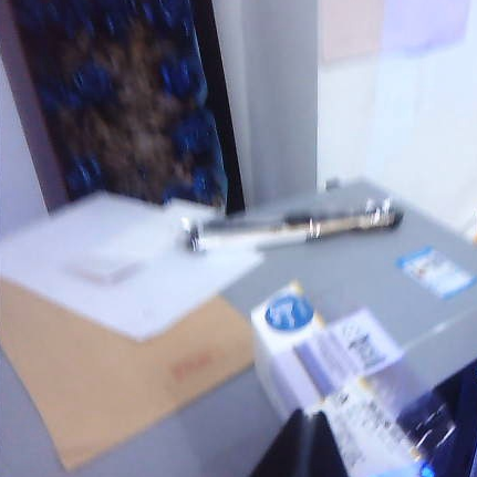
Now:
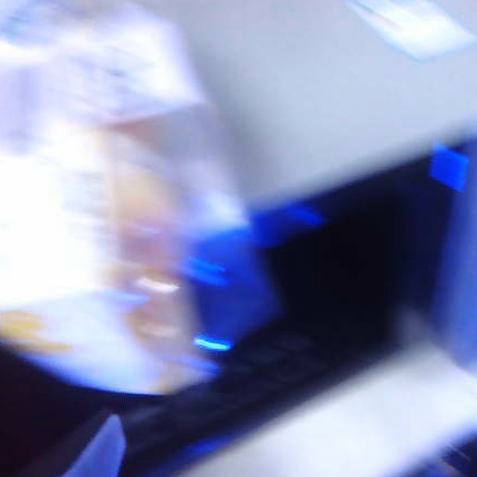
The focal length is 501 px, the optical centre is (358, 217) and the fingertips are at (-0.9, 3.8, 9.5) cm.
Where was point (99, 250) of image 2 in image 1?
[398, 442]
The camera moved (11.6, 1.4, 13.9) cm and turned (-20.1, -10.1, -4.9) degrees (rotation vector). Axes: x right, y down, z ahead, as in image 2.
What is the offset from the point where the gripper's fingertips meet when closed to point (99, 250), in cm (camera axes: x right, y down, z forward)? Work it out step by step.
Same point in image 1: (398, 442)
Lens distortion: small
With the camera's turn undone = (398, 442) rotated by (20.1, 10.1, 4.9) degrees = (471, 262)
Shift in x = 471 - 99 = 372 px
Pixels from centre = 471 - 358 = 113 px
Depth = (focal length × move right - pixels from centre × move ahead) / shift = (501 × 11.6 - 113 × 13.9) / 372 = (5811.6 - 1570.7) / 372 = 4240.9 / 372 = 11.4 cm
Right of the camera = (x - centre x) × depth / focal length = (99 - 358) × 11.4 / 501 = -5.9 cm
Down from the camera = (y - centre y) × depth / focal length = (250 - 217) × 11.4 / 501 = 0.8 cm
Offset = (right, down, depth) - fingertips = (-5.9, 0.8, 11.4) - (-0.9, 3.8, 9.5) = (-5.0, -3.0, 1.9) cm
Between the fingers? no
